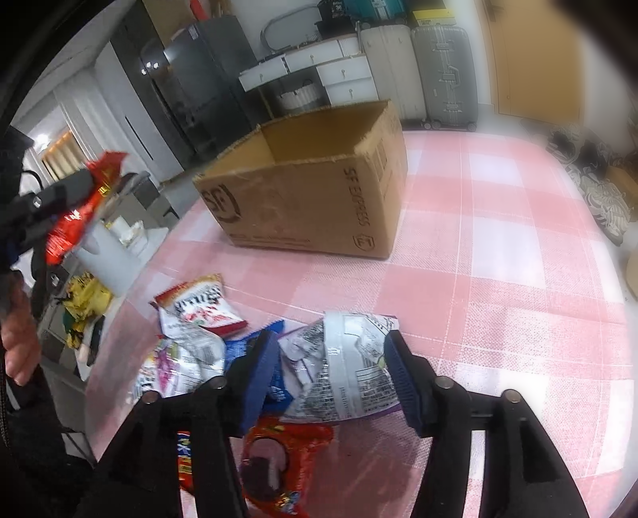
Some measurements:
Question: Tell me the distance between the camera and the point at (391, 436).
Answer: The point at (391, 436) sits about 5.3 inches away.

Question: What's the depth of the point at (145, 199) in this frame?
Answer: 54.3 inches, roughly.

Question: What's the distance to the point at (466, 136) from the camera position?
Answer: It's about 13.1 inches away.

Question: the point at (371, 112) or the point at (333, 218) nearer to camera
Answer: The point at (333, 218).

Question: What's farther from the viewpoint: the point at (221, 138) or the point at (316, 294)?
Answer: That would be the point at (221, 138).

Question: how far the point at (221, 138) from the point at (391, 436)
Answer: ~100.9 inches

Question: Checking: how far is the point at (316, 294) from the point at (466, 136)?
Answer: About 15.0 inches, straight-line.

